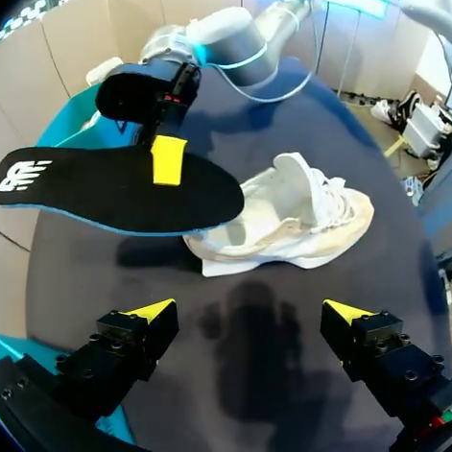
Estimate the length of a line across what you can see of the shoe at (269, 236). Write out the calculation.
Physical span: about 21.1 cm
Opposite edges: (223, 275), (342, 178)
Apparent span = sqrt((342 - 223)^2 + (275 - 178)^2) = 154 px
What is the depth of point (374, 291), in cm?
27.4
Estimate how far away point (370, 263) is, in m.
0.296
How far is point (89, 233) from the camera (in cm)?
32.0
